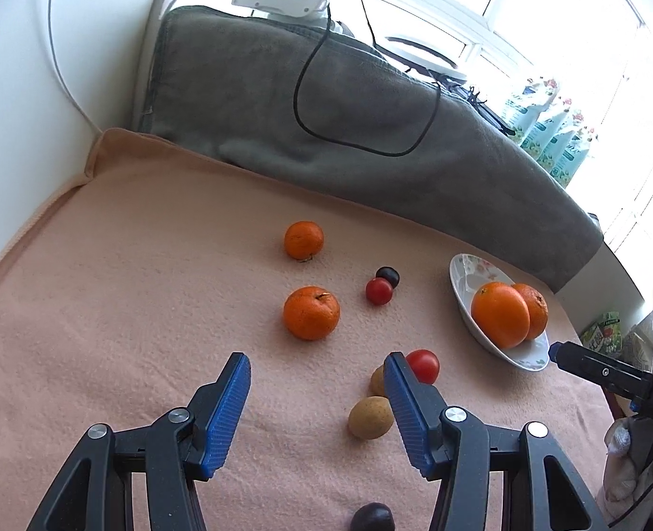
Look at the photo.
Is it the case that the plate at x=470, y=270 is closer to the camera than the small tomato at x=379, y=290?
No.

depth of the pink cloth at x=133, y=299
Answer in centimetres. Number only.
17.3

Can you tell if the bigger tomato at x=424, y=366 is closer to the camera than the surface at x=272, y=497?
No.

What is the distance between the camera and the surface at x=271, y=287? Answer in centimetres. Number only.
23.5

